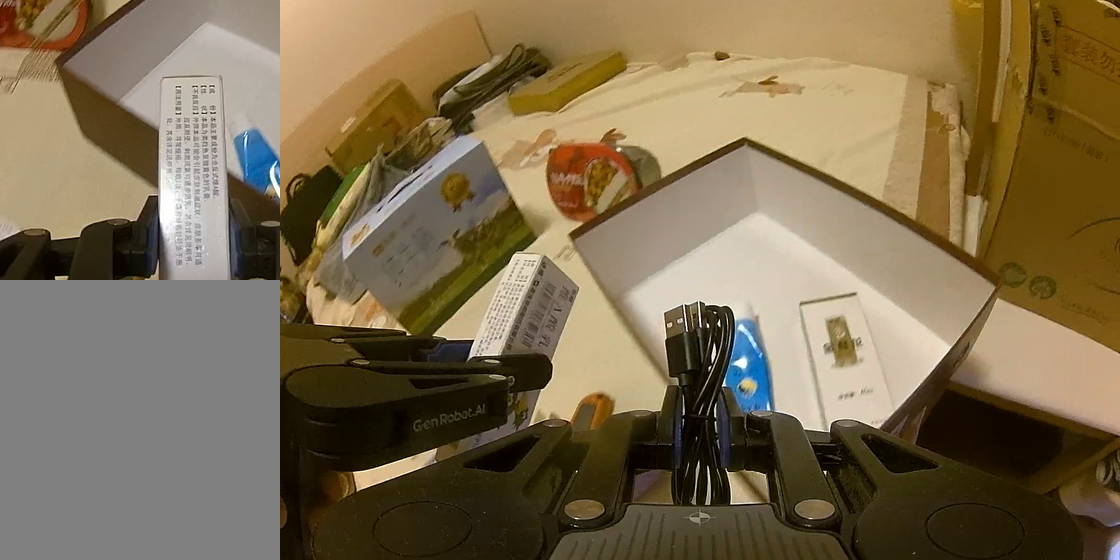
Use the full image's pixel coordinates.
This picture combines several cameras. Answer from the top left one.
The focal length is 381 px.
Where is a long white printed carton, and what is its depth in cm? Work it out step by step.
Pixel: (193, 157)
Endpoints: (159, 192), (228, 192)
Size in the image = 228 - 159 = 69 px
Real size ~ 2.5 cm
Depth = focal length * real size / size in the image = 381 * 2.5 / 69 = 13.8 cm
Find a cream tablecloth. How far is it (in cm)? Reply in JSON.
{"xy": [12, 126], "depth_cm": 42.7}
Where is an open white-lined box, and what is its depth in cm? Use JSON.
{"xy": [124, 45], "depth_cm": 40.5}
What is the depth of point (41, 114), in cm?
43.8
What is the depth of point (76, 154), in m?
0.405
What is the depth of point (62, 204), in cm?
36.9
